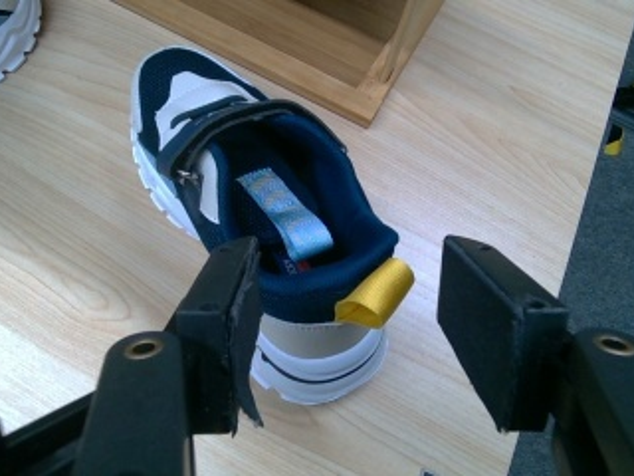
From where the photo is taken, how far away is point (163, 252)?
0.252 meters

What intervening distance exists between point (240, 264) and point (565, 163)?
30.7 centimetres

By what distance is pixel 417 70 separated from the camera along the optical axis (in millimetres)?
334

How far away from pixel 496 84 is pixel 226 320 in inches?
13.26

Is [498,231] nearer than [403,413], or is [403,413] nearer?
[403,413]

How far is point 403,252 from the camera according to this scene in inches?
10.67

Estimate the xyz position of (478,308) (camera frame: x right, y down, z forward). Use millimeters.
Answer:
(31, 14, 84)

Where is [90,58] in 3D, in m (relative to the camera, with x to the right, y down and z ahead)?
(-0.160, -0.126, 0.300)

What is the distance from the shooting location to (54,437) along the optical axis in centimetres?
6.2

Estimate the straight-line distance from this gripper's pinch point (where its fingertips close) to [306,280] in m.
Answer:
0.044

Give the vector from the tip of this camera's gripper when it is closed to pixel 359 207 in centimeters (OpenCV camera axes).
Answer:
(1.1, -2.0, 7.9)

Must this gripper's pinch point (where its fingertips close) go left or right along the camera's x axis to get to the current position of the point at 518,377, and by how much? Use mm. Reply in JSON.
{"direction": "right", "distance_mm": 26}

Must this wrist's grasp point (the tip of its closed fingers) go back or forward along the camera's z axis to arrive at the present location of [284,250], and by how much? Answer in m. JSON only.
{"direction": "forward", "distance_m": 0.092}

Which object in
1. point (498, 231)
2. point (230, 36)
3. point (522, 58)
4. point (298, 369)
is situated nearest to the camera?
point (298, 369)

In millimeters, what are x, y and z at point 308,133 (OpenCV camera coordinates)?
(-4, -45, 188)

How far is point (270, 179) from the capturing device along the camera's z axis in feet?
0.712

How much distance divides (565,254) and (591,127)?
118 mm

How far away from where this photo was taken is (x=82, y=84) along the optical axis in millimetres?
291

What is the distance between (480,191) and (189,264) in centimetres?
19.8

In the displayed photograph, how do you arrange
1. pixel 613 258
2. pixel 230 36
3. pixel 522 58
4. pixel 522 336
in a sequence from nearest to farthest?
pixel 522 336 < pixel 230 36 < pixel 522 58 < pixel 613 258

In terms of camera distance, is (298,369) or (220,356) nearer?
(220,356)

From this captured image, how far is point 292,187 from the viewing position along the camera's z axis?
22.0 cm

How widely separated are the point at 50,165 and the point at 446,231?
0.832 feet

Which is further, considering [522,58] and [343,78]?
[522,58]

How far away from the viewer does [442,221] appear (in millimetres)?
284

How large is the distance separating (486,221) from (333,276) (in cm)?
17.5

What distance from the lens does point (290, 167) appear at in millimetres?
231
